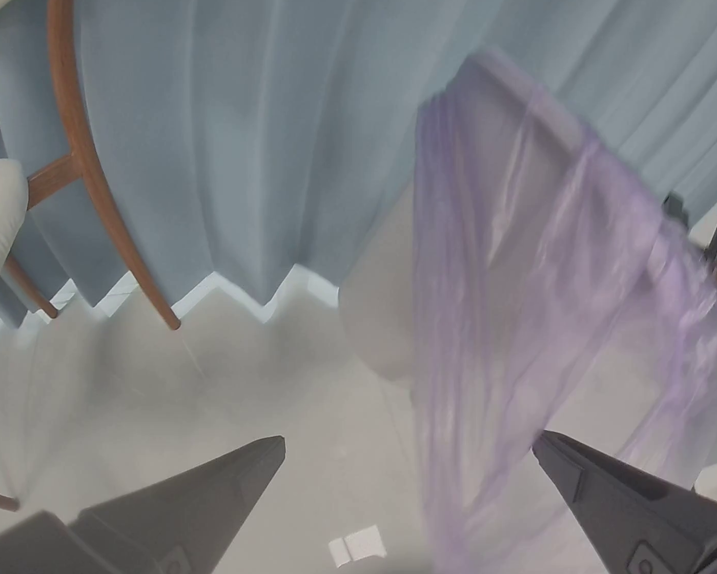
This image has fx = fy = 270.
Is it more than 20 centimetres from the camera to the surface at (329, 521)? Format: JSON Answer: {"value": true}
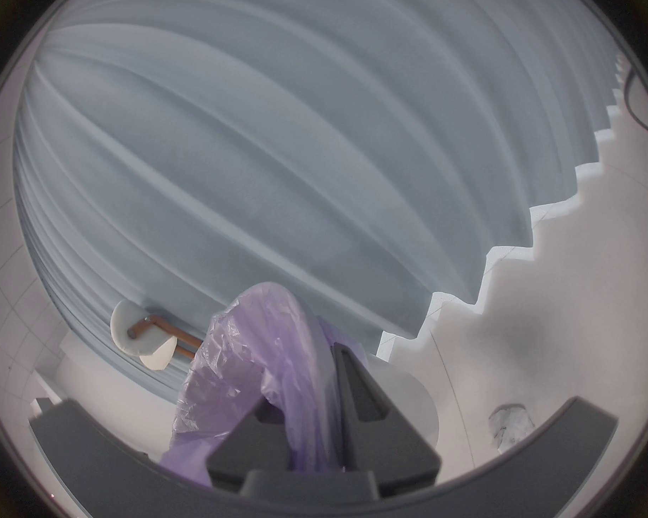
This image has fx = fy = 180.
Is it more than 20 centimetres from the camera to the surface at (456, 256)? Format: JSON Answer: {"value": true}
